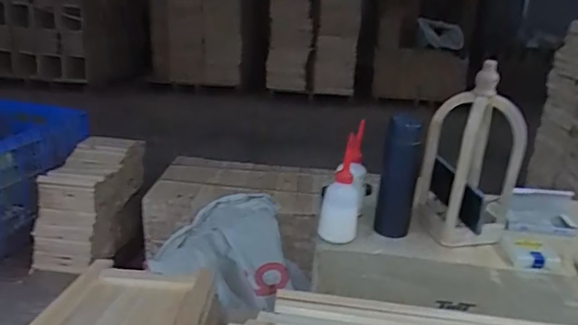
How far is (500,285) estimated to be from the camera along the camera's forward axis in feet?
2.551

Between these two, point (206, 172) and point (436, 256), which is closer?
point (436, 256)

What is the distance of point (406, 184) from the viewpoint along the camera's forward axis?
3.025 ft

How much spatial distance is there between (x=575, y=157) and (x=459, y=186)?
38.26 inches

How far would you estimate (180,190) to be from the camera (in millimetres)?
1895

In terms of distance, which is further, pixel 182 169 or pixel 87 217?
pixel 182 169

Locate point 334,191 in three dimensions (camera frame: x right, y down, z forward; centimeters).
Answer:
(7.7, 4.9, 87.1)

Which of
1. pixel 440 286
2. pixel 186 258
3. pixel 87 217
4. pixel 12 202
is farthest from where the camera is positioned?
pixel 12 202

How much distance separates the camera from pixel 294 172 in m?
2.040

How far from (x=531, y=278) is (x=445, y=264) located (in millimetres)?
135

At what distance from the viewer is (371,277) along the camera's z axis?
2.576ft

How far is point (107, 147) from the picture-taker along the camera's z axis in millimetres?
2041

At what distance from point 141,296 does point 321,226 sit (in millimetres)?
320

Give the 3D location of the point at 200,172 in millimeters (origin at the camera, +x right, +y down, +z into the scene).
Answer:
(-358, 39, 2068)

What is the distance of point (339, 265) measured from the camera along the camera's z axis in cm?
81.3

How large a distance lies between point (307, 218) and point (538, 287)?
3.121 ft

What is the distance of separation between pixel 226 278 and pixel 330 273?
1.517 feet

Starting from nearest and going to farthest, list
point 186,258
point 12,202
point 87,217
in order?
point 186,258 → point 87,217 → point 12,202

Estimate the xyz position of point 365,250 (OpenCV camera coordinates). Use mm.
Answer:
(126, 145, 847)

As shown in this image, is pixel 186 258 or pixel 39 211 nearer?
pixel 186 258

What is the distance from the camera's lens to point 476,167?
3.008ft

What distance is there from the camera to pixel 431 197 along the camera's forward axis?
0.965m

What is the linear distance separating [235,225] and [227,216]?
1.31 inches
